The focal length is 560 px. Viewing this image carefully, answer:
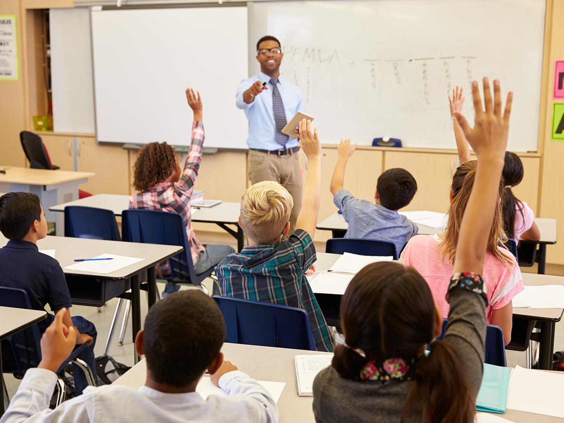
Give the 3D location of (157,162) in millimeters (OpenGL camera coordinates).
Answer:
(-688, 272, -3099)

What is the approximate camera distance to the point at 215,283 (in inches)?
140

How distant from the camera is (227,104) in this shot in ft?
17.6

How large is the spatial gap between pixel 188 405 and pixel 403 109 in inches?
171

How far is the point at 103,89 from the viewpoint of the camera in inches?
228

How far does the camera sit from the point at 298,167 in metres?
4.67

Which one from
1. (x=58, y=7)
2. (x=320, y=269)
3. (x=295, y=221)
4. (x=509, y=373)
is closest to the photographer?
(x=509, y=373)

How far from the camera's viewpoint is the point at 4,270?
202 centimetres

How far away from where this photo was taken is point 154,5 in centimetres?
545

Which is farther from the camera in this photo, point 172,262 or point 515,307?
point 172,262

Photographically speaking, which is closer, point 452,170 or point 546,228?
point 546,228

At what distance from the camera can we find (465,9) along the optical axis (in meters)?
4.59

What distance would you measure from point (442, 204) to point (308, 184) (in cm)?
325

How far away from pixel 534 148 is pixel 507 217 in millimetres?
2146

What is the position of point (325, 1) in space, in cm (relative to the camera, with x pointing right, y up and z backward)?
(38, 185, -494)

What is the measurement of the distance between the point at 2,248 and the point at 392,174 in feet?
5.79

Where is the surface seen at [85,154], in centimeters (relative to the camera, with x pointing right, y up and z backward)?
(-209, 61, -599)

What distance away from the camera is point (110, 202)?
3.91m

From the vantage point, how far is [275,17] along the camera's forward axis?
16.8ft

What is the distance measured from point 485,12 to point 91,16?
3742 mm

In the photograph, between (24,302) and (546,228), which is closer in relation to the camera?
(24,302)

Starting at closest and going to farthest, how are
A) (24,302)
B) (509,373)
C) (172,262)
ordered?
(509,373), (24,302), (172,262)

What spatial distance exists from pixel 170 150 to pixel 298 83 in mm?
2320
